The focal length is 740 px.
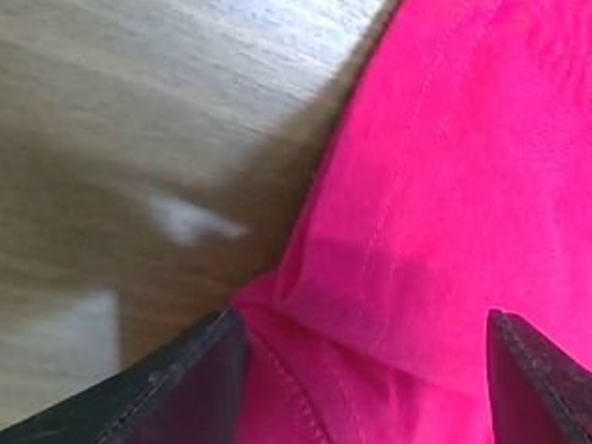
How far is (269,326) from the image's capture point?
0.542 ft

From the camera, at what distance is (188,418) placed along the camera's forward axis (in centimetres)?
11.3

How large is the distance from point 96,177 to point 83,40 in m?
0.027

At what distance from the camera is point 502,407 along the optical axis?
5.28 inches

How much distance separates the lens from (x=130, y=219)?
15.9cm

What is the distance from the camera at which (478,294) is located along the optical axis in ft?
0.584

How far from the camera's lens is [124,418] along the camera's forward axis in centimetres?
9.4

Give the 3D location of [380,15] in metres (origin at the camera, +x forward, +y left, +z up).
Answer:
(0.167, -0.019, 0.047)

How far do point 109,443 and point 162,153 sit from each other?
0.266 ft

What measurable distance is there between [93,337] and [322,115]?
0.070 metres

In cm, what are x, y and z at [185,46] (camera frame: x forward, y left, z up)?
(15.1, 2.2, 3.5)

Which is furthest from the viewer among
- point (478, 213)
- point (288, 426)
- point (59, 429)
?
point (478, 213)

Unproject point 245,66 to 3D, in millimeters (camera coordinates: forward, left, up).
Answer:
(158, 10, 32)

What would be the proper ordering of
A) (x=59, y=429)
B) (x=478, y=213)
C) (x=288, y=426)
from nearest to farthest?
(x=59, y=429) < (x=288, y=426) < (x=478, y=213)

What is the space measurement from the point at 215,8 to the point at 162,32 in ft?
0.038

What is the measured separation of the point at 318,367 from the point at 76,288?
0.175ft

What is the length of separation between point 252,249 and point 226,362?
0.134ft

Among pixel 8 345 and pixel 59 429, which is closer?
pixel 59 429

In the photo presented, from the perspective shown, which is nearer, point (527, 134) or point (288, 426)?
point (288, 426)

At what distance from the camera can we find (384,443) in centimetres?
16.1

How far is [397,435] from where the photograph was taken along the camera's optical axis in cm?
16.4

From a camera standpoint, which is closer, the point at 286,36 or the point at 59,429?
the point at 59,429

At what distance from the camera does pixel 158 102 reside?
0.502 ft
